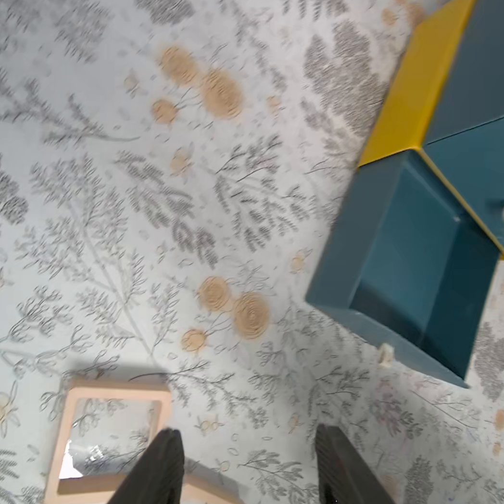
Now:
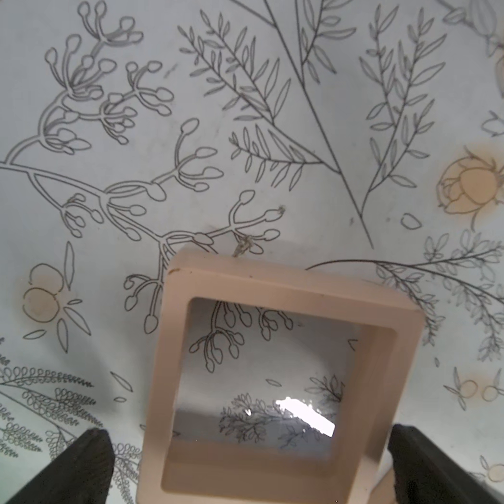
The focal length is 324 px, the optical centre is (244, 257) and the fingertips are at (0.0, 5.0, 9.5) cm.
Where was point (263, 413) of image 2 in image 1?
[108, 454]
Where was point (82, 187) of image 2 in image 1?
[26, 356]
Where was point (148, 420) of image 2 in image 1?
[48, 467]
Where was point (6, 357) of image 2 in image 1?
out of view
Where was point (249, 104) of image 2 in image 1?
[104, 317]
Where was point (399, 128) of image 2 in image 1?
[164, 322]
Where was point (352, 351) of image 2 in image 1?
[151, 415]
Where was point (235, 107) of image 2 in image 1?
[98, 319]
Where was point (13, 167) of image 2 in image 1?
out of view
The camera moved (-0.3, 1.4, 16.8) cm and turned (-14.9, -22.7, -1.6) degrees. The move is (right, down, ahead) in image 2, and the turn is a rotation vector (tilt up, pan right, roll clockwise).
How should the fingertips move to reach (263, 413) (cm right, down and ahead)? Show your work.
Match in image 1: (108, 454)
Lens distortion: small, but non-square pixels can throw off triangulation
Depth ~ 11.1 cm
Right of the camera ~ 0.6 cm
Down from the camera ~ 5.0 cm
Offset = (right, down, depth) - fingertips = (0.6, 5.0, 11.1) - (0.0, 5.0, 9.5) = (0.6, 0.0, 1.6) cm
Between the fingers? maybe
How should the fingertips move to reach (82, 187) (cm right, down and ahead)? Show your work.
Match in image 1: (26, 356)
Lens distortion: small
Corrected for the turn = (26, 356) rotated by (14.9, 22.7, 1.6) degrees = (183, 257)
Disparity in x = 183 - 82 = 101 px
Pixels from centre = 183 - 244 = -61 px
Depth = (focal length * move right - pixels from centre * move ahead) / disparity = (324 * (-0.3) - (-61) * 16.8) / 101 = (-97.2 - (-1024.8)) / 101 = 927.6 / 101 = 9.2 cm
Right of the camera = (x - centre x) * depth / focal length = (82 - 244) * 9.2 / 324 = -4.6 cm
Down from the camera = (y - centre y) * depth / focal length = (187 - 257) * 9.2 / 324 = -2.0 cm
Offset = (right, down, depth) - fingertips = (-4.6, -2.0, 9.2) - (0.0, 5.0, 9.5) = (-4.6, -7.0, -0.3) cm
Between the fingers? no
